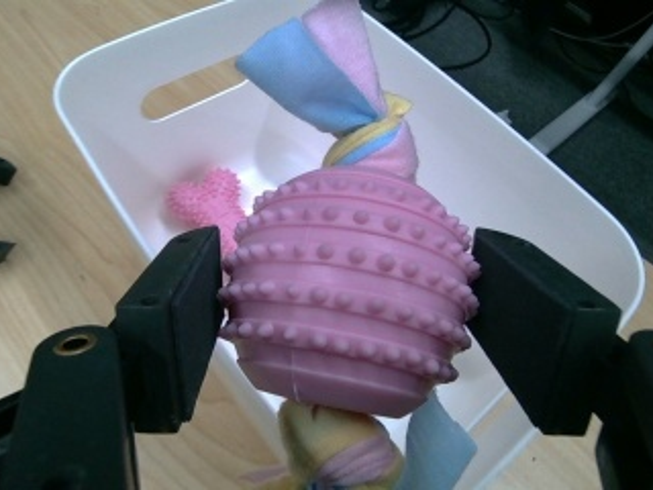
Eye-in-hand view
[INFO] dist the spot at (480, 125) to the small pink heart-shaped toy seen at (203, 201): 19.1 centimetres
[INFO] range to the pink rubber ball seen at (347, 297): 7.5 centimetres
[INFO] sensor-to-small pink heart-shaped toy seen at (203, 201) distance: 31.8 centimetres
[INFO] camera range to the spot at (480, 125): 24.4 centimetres
